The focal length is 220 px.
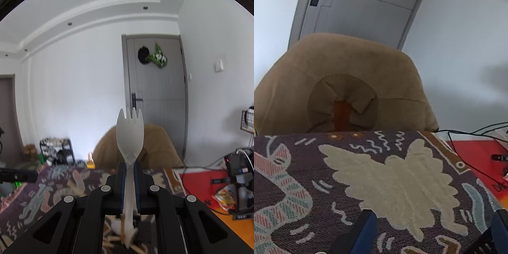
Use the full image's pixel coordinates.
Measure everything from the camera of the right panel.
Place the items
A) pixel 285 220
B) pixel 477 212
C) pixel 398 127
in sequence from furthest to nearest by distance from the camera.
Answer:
pixel 398 127, pixel 477 212, pixel 285 220

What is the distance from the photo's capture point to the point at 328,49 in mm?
620

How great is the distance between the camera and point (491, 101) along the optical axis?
975 millimetres

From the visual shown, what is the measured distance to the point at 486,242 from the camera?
0.781 ft

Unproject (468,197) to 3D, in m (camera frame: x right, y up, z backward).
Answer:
(0.177, -0.146, -0.417)

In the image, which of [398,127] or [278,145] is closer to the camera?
[278,145]

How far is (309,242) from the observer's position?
10.44 inches

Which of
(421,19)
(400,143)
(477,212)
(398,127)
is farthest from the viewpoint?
(421,19)

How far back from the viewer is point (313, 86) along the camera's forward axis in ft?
2.037

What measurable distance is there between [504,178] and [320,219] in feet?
1.539

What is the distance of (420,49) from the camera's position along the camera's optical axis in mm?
1506

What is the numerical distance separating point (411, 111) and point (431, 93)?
0.805m

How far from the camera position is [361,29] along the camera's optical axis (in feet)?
5.031

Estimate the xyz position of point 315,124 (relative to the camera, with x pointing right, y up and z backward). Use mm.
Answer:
(-198, 13, -654)

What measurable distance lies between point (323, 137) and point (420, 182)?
224 mm

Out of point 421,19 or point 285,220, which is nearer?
point 285,220

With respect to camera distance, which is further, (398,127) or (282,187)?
(398,127)

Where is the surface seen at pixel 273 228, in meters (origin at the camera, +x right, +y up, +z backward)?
(-0.160, -0.132, -0.266)

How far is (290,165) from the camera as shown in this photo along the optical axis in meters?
0.374

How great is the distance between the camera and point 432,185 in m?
0.425

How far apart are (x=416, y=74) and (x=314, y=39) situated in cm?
33.1

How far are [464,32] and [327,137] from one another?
3.423ft

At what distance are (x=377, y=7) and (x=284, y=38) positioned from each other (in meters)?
0.673
